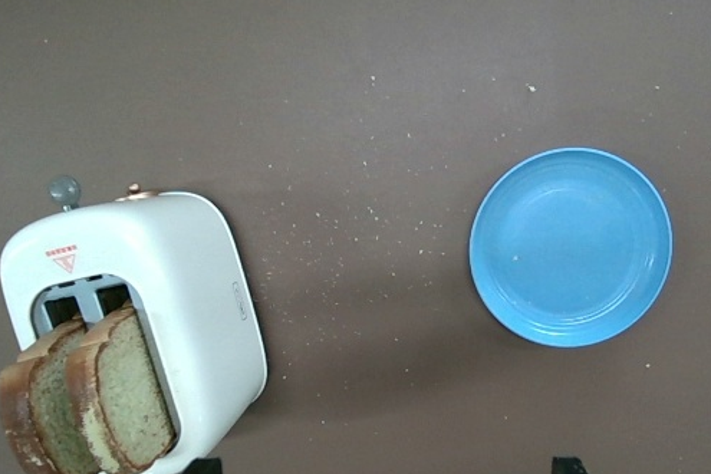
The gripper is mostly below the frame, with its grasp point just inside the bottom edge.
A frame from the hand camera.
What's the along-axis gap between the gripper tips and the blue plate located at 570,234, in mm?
401mm
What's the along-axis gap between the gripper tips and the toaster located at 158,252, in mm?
260mm
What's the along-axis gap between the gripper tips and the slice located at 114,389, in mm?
202mm
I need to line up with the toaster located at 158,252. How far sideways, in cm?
19.1cm left
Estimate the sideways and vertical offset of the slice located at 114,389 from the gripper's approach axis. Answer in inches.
7.8in left; 1.7in down
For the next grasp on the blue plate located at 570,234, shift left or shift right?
Right
